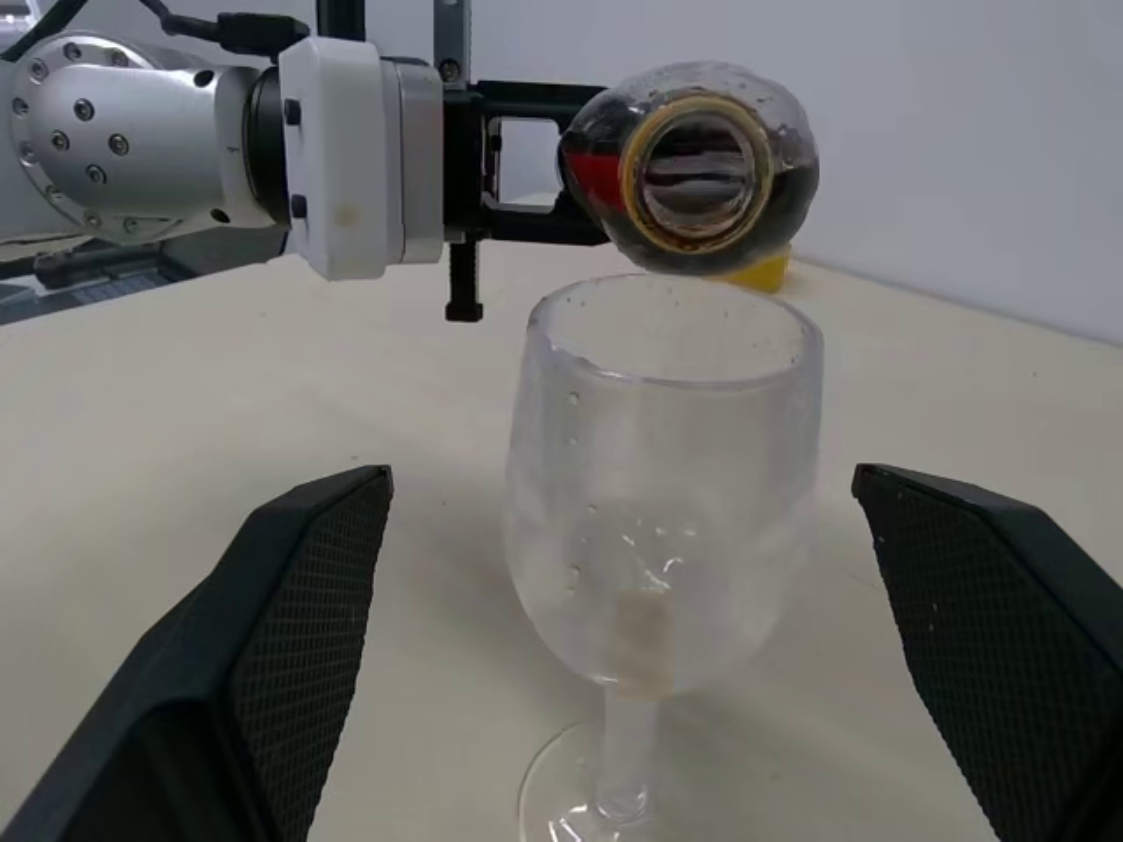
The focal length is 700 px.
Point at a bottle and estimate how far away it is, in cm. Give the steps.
Location: (688, 127)
Edge pixels: (585, 207), (810, 132)
Apparent span = sqrt((810 - 585)^2 + (207 - 132)^2) = 237 px
Actual span ≈ 5.6 cm
Distance from the camera = focal length * actual span / apparent span = 700 * 5.6 / 237 = 16.5 cm
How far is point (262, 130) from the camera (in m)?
0.216
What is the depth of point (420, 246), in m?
0.195
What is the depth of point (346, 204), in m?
0.179
